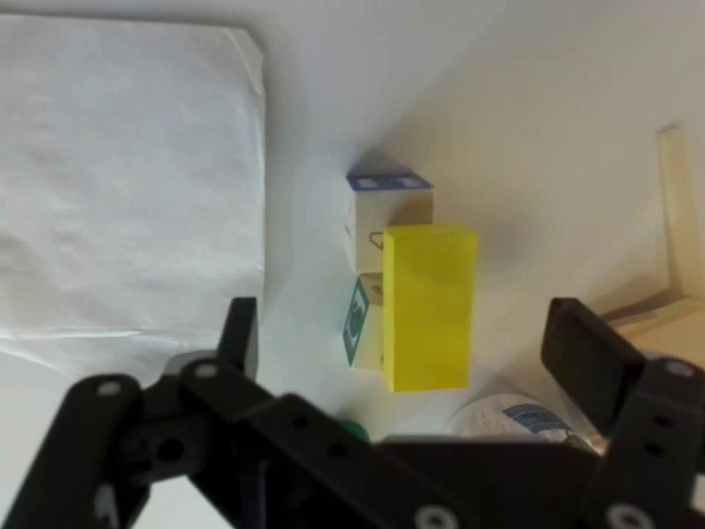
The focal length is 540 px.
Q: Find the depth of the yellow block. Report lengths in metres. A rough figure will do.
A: roughly 0.17 m
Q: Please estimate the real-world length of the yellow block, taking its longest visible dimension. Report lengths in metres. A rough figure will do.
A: roughly 0.06 m
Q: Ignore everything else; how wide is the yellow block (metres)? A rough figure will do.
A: roughly 0.03 m
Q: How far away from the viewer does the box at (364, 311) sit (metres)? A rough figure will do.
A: roughly 0.20 m
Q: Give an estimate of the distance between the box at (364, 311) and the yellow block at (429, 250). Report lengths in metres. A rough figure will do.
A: roughly 0.04 m
